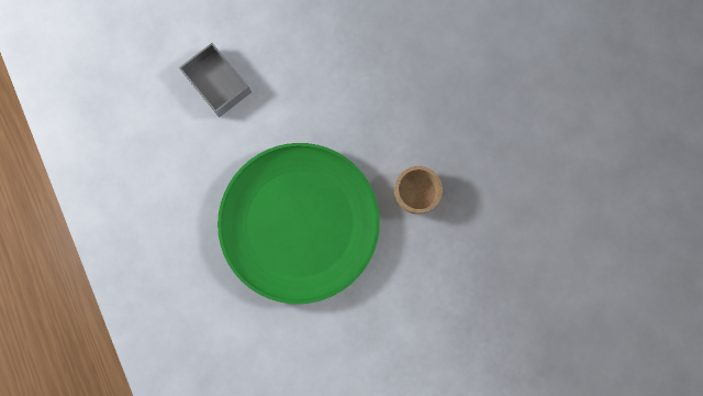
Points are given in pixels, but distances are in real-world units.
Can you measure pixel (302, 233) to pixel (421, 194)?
15.5 centimeters
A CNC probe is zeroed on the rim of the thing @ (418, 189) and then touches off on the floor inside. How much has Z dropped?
2.0 centimeters
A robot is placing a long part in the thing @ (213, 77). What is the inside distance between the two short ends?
7.1 centimeters
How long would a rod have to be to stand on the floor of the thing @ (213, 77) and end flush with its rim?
1.9 centimeters
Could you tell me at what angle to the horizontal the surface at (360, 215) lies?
21°
